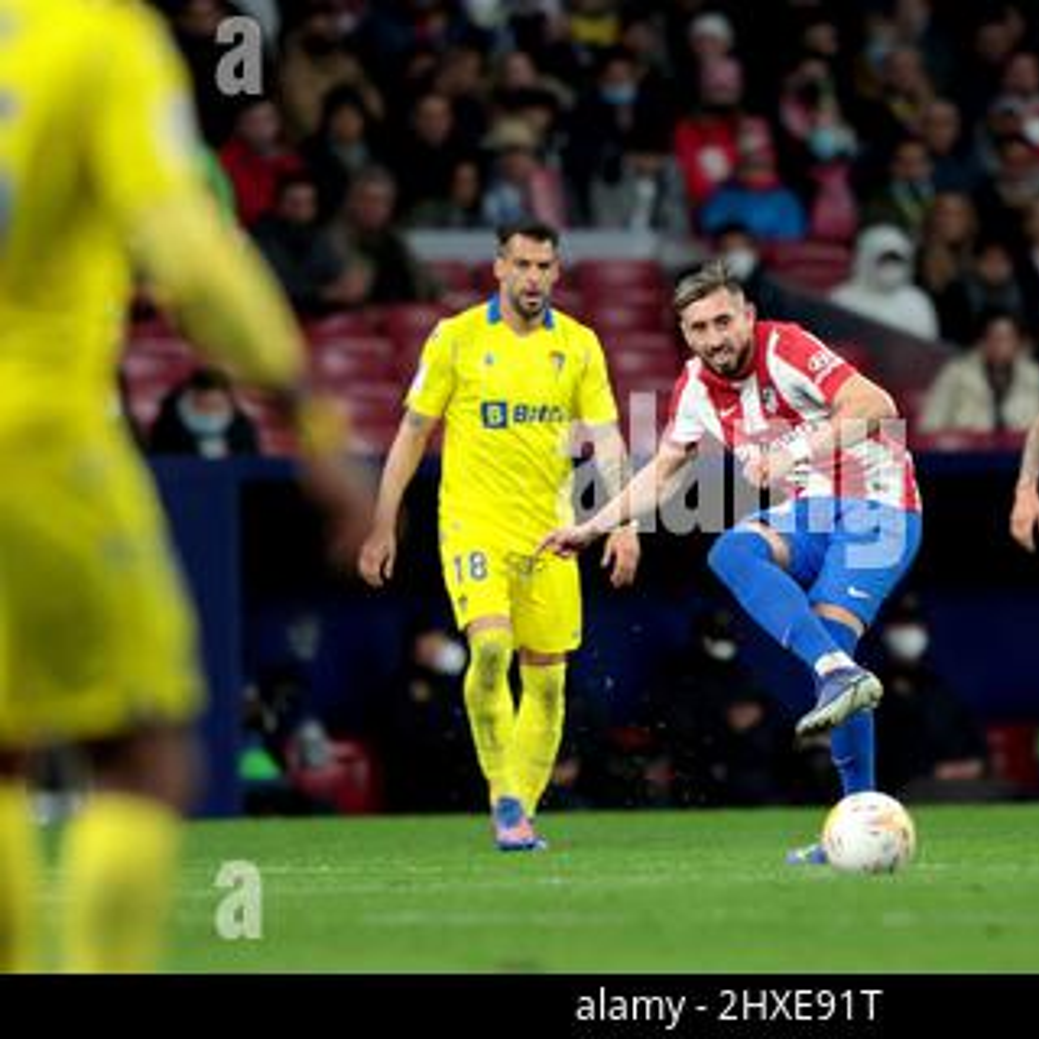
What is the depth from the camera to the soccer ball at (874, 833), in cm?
1096.1
